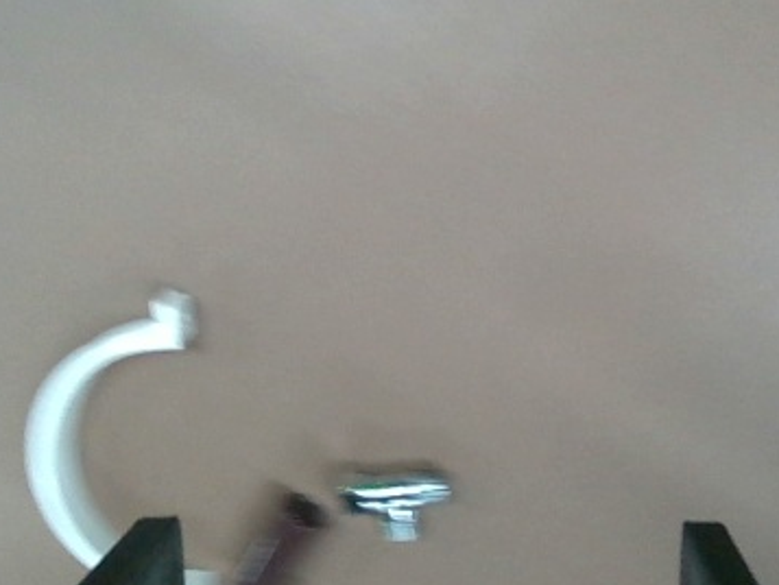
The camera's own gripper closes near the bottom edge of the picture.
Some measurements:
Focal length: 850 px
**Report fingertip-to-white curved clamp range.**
0.420 m in a straight line.

